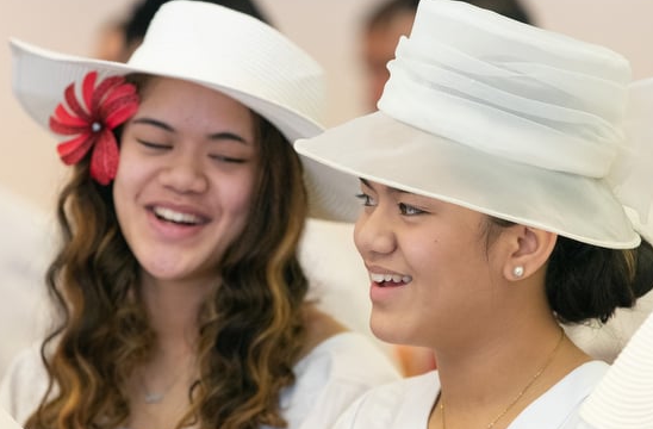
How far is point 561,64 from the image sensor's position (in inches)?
122

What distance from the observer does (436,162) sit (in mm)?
3106

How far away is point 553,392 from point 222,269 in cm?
113

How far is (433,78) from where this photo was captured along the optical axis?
3.16 metres

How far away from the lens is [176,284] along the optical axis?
4.31 metres

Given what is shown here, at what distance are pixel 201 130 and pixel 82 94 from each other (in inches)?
12.6

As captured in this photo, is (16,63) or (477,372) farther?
(16,63)

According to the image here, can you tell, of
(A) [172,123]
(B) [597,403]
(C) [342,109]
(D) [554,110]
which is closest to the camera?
(B) [597,403]

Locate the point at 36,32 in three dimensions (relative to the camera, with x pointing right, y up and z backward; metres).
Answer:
(-0.97, 0.61, -8.35)

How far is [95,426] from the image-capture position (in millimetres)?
4169

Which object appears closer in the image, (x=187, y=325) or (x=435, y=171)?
(x=435, y=171)

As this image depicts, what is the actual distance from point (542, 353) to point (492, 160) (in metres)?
0.33

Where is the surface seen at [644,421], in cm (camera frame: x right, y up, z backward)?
(30, -19, -234)

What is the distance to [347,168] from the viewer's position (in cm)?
319

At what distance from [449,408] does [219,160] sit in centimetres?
87

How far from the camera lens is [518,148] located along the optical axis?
307 cm

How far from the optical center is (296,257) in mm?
4259

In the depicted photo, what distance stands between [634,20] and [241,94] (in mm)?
3623

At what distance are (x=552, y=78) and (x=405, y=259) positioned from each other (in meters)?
0.32

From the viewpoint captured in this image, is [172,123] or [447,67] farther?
[172,123]

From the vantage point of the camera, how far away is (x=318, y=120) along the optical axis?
165 inches

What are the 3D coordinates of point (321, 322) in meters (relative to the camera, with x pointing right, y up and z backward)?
(-0.01, -0.19, -4.31)

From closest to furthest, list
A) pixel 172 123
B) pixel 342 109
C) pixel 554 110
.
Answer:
1. pixel 554 110
2. pixel 172 123
3. pixel 342 109
